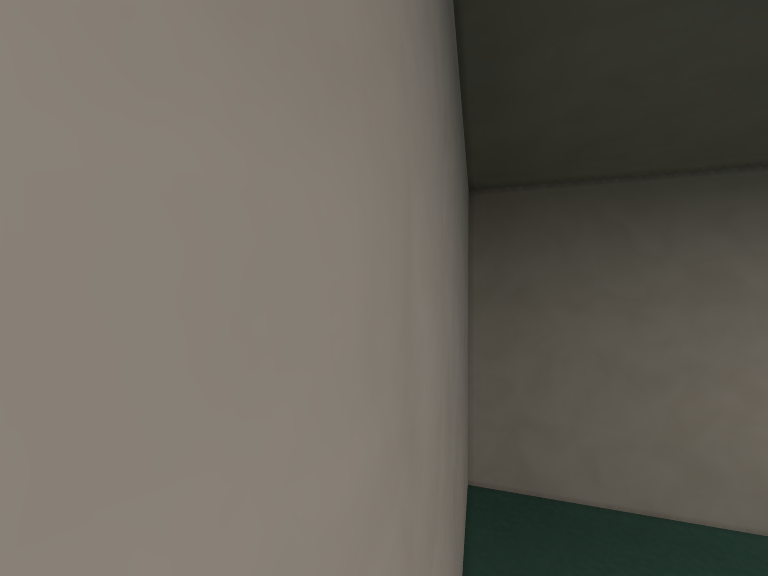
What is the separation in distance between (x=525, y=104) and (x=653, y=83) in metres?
0.60

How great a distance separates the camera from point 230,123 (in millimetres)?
123

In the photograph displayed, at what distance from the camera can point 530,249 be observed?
2.92 meters

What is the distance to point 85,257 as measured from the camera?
7.7 cm

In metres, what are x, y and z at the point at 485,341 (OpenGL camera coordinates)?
(0.956, -0.504, -2.988)

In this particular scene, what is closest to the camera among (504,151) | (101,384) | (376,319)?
(101,384)

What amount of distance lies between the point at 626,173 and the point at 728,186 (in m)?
0.74

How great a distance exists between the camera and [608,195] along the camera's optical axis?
2772mm

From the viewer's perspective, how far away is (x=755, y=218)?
247.7cm

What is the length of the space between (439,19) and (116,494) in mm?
1017

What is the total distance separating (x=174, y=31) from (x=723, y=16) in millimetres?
2050

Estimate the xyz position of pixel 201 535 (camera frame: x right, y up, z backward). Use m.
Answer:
(-0.063, -0.086, -0.110)

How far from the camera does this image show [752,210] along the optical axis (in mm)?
2485

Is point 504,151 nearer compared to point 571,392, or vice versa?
point 504,151

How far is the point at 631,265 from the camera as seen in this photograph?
2692 millimetres

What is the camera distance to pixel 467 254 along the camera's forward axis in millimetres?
2831

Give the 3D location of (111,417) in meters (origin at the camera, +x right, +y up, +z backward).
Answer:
(-0.071, -0.034, -0.083)

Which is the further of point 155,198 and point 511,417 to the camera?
point 511,417

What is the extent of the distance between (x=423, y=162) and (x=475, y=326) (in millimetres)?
2660

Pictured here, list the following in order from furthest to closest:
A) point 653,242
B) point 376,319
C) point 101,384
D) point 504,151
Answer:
1. point 653,242
2. point 504,151
3. point 376,319
4. point 101,384

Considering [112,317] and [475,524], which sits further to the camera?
[475,524]

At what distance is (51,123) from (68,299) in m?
0.04

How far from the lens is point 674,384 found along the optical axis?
8.394ft
